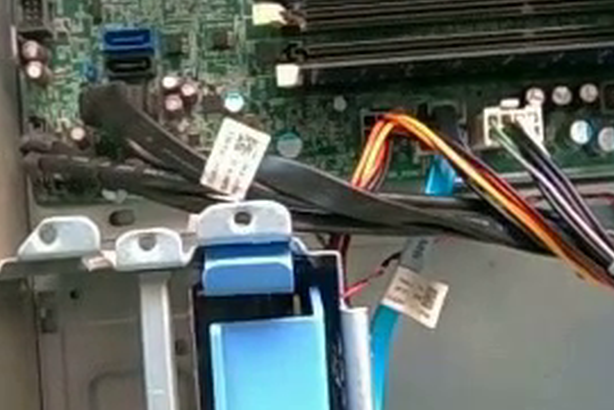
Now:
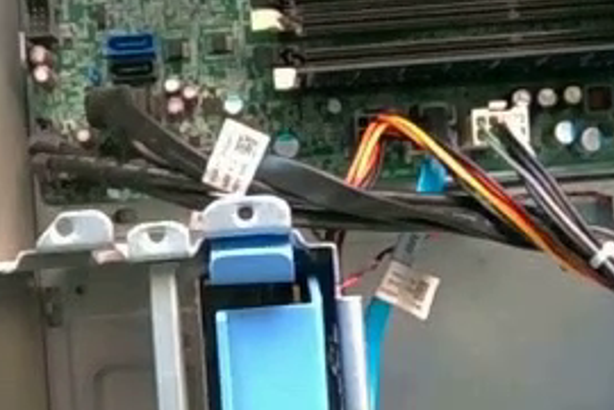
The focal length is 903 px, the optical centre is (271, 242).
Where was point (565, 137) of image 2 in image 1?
[580, 137]
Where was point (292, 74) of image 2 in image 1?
[295, 70]
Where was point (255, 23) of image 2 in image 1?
[257, 18]
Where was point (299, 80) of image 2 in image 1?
[302, 77]
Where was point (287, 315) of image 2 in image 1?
[286, 328]
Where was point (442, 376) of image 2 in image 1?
[450, 386]
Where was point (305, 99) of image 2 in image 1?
[309, 96]
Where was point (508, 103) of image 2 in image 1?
[521, 101]
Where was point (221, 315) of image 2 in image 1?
[215, 328]
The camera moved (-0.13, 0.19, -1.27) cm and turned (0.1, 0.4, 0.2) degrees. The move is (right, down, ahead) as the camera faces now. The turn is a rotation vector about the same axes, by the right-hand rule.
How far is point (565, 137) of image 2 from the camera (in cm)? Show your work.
Match in image 1: (580, 137)
Lens distortion: small
With the camera's turn undone = (580, 137) rotated by (-0.1, -0.4, -0.2) degrees = (573, 138)
Parallax in x = 573 − 565 = 8 px, too small to triangulate
Depth ≈ 31.2 cm
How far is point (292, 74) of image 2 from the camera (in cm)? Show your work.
Match in image 1: (295, 70)
Lens distortion: small
With the camera's turn undone = (295, 70) rotated by (-0.1, -0.4, -0.2) degrees = (288, 72)
Parallax in x = 288 − 292 = -4 px, too small to triangulate
Depth ≈ 30.1 cm
